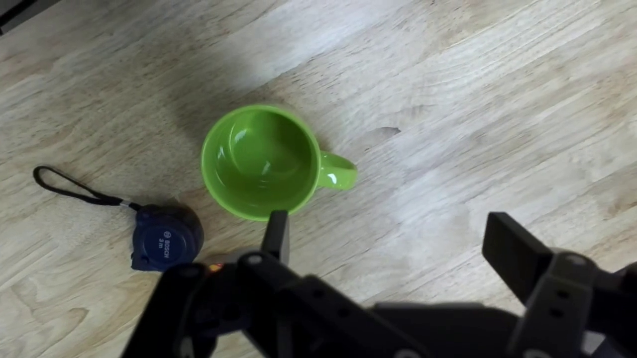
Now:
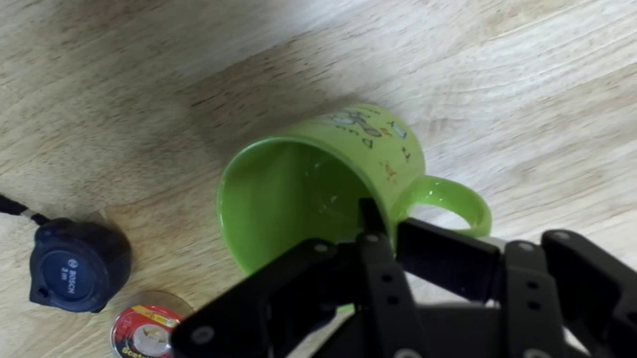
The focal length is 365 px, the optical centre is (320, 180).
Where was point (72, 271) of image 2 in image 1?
[167, 241]
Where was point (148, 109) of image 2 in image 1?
[209, 117]
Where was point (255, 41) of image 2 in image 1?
[285, 62]
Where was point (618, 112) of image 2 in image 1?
[535, 90]
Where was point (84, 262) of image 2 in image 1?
[176, 233]
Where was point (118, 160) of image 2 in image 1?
[188, 157]
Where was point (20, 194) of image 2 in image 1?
[113, 191]
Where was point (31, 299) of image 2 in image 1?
[132, 267]
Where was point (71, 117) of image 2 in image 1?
[151, 128]
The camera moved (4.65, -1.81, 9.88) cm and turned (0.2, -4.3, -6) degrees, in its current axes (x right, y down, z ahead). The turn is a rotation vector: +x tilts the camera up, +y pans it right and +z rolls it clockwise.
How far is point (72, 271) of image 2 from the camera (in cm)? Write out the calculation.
In image 1: (167, 241)
Lens distortion: small
Corrected for the turn = (167, 241) rotated by (-0.2, 4.3, 6) degrees = (193, 226)
Parallax in x = 193 − 72 = 121 px
Pixels from centre = 193 − 320 = -127 px
Depth = (focal length × move right − pixels from centre × move ahead) / parallax = (365 × 4.65 − (-127) × 9.88) / 121 = (1697.25 − (-1254.76)) / 121 = 2952.01 / 121 = 24.4 cm
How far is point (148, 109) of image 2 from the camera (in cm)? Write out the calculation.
In image 1: (209, 117)
Lens distortion: small
Corrected for the turn = (209, 117) rotated by (-0.2, 4.3, 6) degrees = (245, 110)
Parallax in x = 245 − 148 = 97 px
Pixels from centre = 245 − 320 = -75 px
Depth = (focal length × move right − pixels from centre × move ahead) / parallax = (365 × 4.65 − (-75) × 9.88) / 97 = (1697.25 − (-741)) / 97 = 2438.25 / 97 = 25.1 cm
